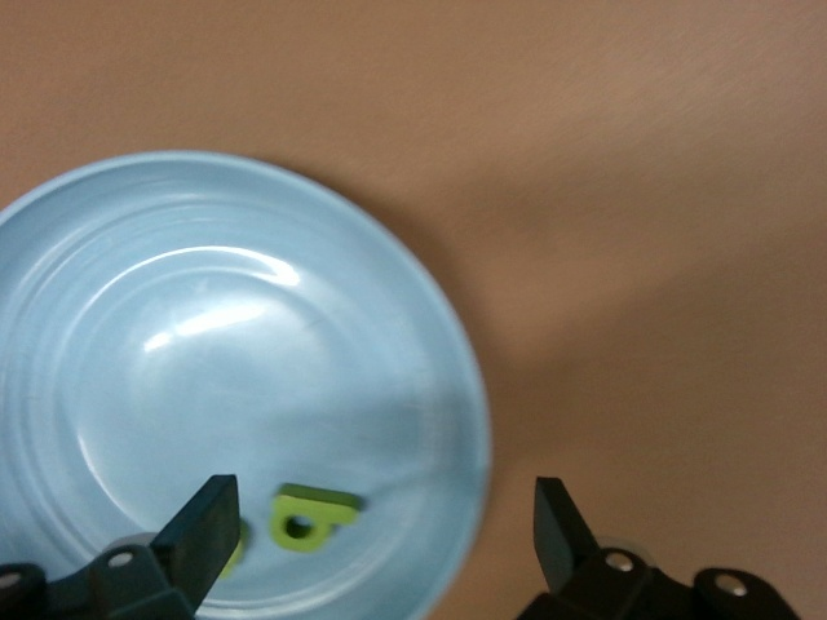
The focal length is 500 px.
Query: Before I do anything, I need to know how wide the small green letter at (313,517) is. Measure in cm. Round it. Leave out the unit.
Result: 3
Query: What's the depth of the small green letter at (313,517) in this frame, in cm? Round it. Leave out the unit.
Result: 19
